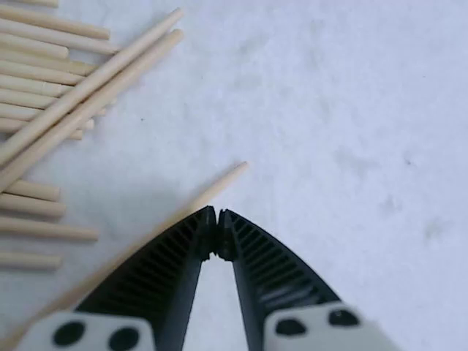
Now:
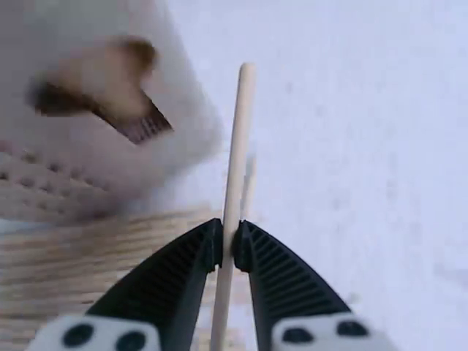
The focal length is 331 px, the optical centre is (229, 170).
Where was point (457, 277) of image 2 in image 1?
[367, 192]
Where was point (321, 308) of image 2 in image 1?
on the gripper
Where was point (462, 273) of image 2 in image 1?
[373, 189]
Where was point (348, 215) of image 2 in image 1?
[263, 91]
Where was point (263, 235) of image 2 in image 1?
on the gripper
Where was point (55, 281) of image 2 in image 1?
out of view
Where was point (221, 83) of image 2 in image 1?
out of view
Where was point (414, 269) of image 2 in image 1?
[324, 174]
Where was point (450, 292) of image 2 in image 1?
[356, 208]
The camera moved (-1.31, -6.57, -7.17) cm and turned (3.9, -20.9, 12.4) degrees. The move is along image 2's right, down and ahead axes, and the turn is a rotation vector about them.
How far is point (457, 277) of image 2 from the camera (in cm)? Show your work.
Match in image 1: (367, 192)
Lens distortion: small
With the camera's turn undone = (367, 192) rotated by (-3.9, 20.9, -12.4) degrees = (549, 170)
Disparity in y = 170 - 277 = -107 px
Pixels from centre = 170 - 170 = 0 px
Depth = (focal length × move down - pixels from centre × move ahead) / disparity = (331 × (-6.57) - 0 × (-7.17)) / (-107) = (-2174.67 - 0) / (-107) = -2174.67 / (-107) = 20.3 cm
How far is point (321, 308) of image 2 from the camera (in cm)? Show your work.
Match in image 1: it moves with the camera, so can't triangulate
Depth ≈ 8.3 cm
